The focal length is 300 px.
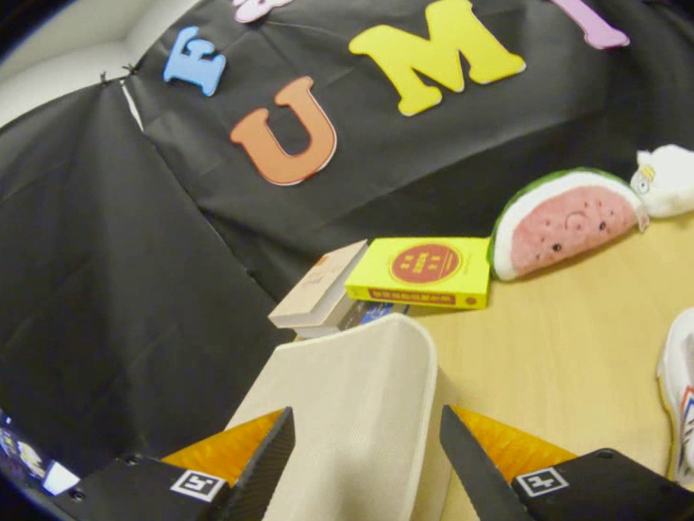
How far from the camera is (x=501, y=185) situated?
658mm

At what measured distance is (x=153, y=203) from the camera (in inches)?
36.14

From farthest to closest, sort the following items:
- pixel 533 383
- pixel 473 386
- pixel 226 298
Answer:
1. pixel 226 298
2. pixel 473 386
3. pixel 533 383

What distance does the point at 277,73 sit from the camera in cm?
69.8

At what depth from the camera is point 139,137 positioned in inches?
36.02

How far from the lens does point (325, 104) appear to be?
711 mm

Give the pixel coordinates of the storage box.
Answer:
(351, 430)

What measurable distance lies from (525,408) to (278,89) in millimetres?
977

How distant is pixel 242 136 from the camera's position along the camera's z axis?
836 millimetres

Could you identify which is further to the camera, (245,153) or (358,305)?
(245,153)

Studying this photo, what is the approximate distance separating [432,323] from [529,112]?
607 millimetres

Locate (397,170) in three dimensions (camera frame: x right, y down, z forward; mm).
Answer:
(123, -264, 739)

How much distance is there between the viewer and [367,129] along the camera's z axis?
0.711 metres

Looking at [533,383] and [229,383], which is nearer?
[533,383]

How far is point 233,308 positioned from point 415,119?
88.9 centimetres

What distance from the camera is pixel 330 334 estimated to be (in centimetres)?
60.0

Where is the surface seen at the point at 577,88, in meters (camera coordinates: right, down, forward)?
(0.537, -0.498, 0.447)

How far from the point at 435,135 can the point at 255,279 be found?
0.824 m
